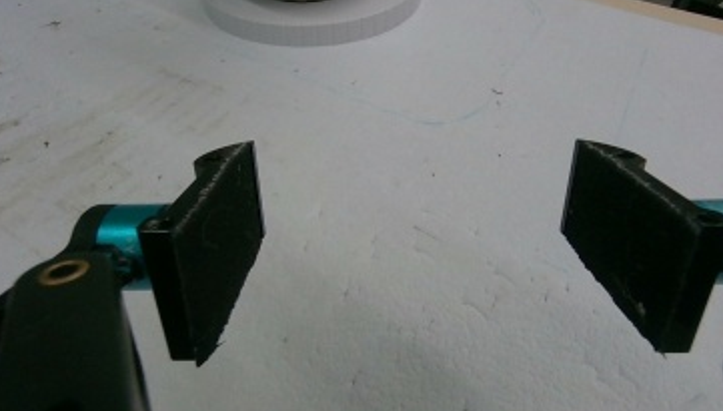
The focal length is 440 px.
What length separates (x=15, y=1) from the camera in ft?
1.099

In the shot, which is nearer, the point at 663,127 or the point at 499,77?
the point at 663,127

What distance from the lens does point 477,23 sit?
0.301 metres

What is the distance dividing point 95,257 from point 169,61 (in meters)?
0.239

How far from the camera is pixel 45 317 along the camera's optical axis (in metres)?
0.061

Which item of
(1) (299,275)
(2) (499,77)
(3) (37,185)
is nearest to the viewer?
(1) (299,275)

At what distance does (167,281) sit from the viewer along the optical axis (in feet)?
0.247

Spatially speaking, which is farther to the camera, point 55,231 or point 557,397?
point 55,231

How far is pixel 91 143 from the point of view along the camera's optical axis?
22.7cm

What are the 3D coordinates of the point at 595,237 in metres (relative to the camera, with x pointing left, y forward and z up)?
(-0.052, 0.094, -0.007)

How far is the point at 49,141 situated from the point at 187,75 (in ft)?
0.265

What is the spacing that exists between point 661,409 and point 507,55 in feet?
0.693

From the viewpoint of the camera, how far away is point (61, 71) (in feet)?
0.887

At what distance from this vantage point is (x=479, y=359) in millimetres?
150

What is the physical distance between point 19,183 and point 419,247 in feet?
0.621

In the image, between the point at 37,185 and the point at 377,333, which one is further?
the point at 37,185

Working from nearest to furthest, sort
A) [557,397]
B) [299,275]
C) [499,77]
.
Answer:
[557,397], [299,275], [499,77]

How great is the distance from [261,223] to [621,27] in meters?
0.303

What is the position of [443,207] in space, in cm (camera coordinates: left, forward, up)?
(-3.7, 19.3, -0.1)

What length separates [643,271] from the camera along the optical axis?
0.263ft

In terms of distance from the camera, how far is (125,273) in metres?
0.080

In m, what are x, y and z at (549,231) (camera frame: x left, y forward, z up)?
(-0.080, 0.183, -0.011)

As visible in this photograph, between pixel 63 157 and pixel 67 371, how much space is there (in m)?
0.207
